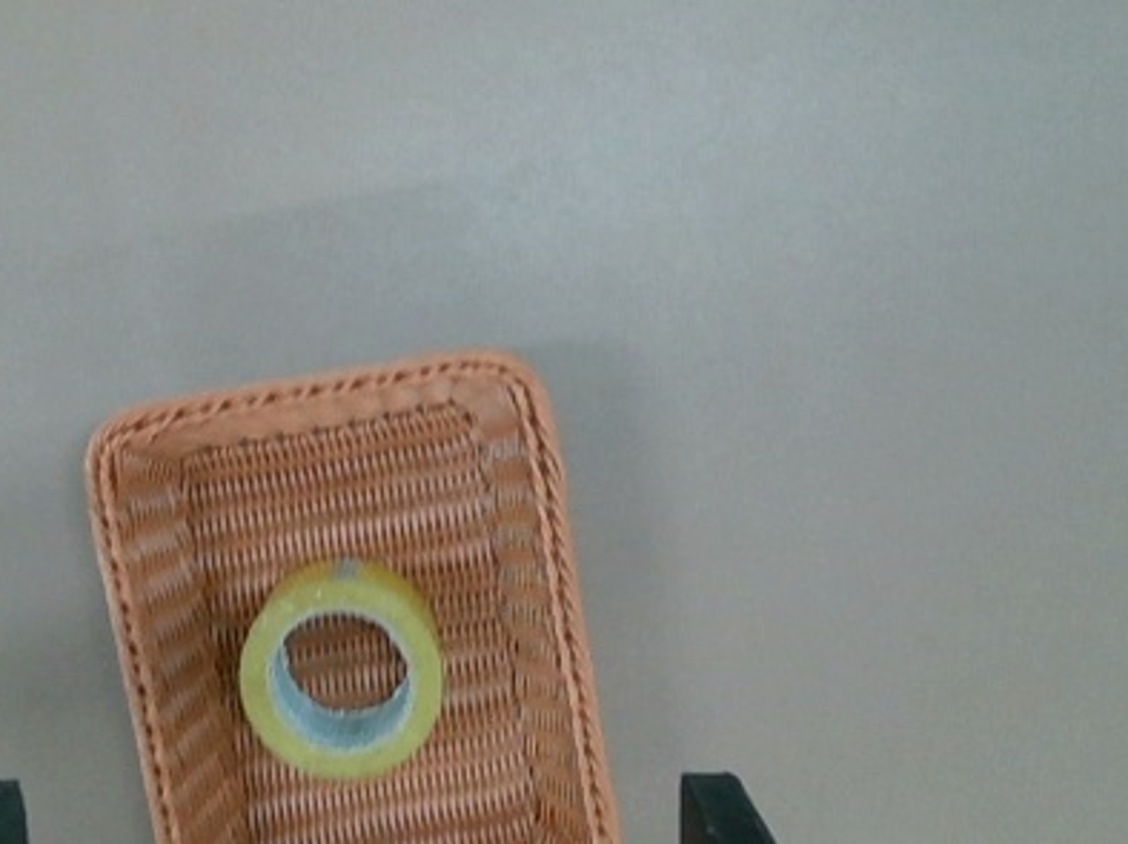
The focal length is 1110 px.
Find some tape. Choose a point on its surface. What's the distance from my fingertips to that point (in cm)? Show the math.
Where the fingertips would meet: pixel (354, 796), depth: about 16.4 cm
Tape: pixel (342, 745), depth: about 60.7 cm
Forward = object depth - fingertip depth = 60.7 - 16.4 = 44.3 cm
Right of the fingertips: about -3.6 cm
Down from the fingertips: about 13.3 cm
Total distance = sqrt(forward^2 + right^2 + down^2) = sqrt(44.3^2 + (-3.6)^2 + 13.3^2) = 46.4 cm
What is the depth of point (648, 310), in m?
0.620
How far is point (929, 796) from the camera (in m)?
0.646
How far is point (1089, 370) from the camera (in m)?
0.620
